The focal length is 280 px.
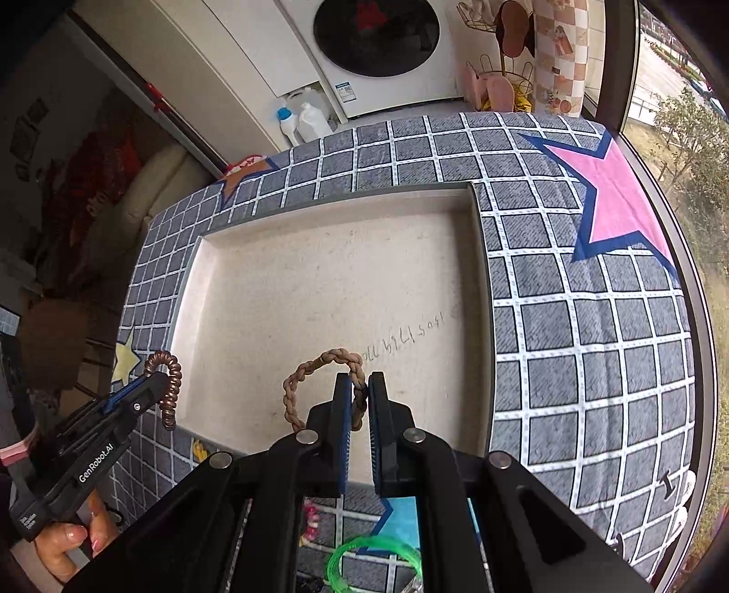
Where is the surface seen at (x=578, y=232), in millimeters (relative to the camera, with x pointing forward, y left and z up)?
(171, -183, 65)

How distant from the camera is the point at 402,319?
199 millimetres

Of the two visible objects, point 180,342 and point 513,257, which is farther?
point 180,342

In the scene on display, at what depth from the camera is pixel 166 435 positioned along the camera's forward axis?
253 millimetres

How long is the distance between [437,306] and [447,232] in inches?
2.48

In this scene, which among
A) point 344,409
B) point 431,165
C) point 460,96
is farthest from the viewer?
point 460,96

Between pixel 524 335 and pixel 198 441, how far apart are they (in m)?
0.299

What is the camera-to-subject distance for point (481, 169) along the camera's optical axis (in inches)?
8.65

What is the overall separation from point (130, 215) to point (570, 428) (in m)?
1.267

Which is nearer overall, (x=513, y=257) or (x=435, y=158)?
(x=513, y=257)

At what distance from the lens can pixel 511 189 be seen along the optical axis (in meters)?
0.204

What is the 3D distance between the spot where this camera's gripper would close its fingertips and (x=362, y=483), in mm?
95

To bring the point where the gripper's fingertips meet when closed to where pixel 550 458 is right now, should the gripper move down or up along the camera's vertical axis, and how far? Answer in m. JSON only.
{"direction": "down", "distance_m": 0.061}

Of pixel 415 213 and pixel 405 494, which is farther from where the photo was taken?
pixel 415 213

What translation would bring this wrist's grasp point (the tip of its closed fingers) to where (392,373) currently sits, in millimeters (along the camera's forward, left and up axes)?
(60, -23, -6)

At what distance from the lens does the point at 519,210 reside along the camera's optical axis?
0.196m

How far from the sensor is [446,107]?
3.264 feet

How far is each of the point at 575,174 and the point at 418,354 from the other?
0.760 feet

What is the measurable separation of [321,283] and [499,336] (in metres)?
0.147

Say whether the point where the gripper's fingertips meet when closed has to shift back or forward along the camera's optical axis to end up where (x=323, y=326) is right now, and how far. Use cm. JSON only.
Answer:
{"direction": "forward", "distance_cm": 9.0}

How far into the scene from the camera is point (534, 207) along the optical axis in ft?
0.625

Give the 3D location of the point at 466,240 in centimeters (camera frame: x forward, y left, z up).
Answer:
(20.1, -8.5, 5.5)

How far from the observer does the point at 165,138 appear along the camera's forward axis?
35.06 inches

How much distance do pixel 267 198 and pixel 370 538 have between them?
0.357 meters

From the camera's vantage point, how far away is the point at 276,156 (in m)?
0.326

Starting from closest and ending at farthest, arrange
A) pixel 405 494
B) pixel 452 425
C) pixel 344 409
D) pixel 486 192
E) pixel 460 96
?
pixel 405 494 → pixel 344 409 → pixel 452 425 → pixel 486 192 → pixel 460 96

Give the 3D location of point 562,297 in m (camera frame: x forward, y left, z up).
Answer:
(0.163, -0.148, 0.010)
